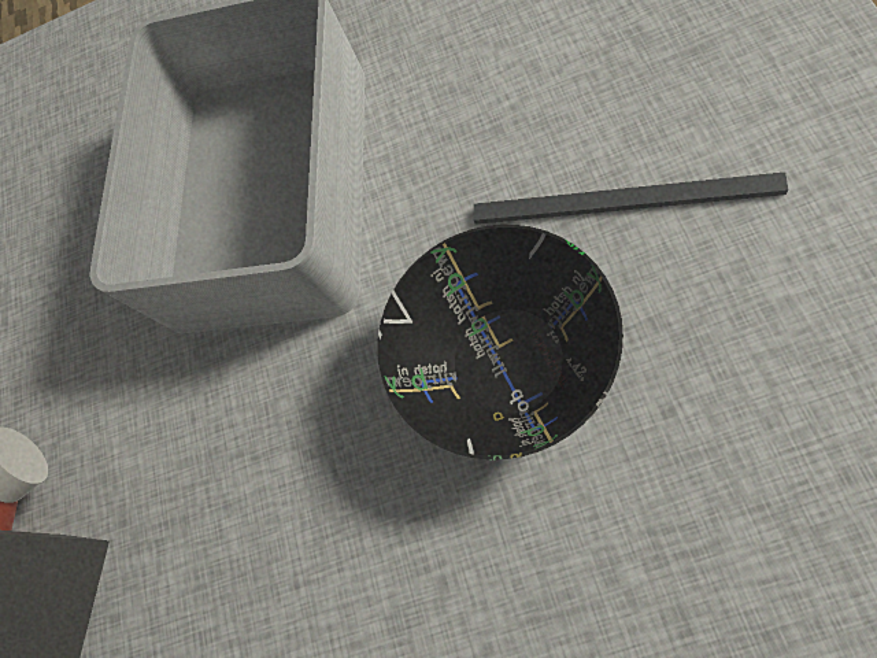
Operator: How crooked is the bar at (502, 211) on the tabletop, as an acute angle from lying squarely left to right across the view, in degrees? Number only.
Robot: 1
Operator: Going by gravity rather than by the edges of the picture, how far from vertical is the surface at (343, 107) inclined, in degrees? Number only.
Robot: 0
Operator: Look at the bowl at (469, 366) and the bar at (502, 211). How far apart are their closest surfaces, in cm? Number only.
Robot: 3
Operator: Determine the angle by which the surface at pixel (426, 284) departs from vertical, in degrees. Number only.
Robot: 32
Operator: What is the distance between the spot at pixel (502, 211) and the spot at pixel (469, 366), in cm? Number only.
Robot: 7
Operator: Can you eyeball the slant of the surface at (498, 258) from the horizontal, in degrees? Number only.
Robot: 56
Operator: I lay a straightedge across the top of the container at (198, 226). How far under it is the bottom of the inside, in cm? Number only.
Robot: 5
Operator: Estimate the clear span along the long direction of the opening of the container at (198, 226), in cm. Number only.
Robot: 14
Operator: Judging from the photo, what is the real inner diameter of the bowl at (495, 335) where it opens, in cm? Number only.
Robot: 9
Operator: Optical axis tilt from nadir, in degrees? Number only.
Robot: 24
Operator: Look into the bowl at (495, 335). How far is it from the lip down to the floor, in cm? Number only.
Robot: 3
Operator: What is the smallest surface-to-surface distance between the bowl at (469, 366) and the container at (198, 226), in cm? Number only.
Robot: 3
